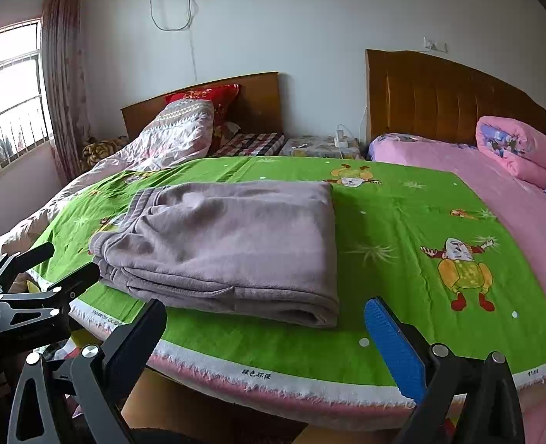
[INFO] the point at (250,131) depth (from camera): 1.724 meters
[INFO] deeper object, the point at (113,266) vs the point at (287,142): The point at (287,142)
[INFO] farther item, the point at (459,132) vs the point at (227,305): The point at (459,132)
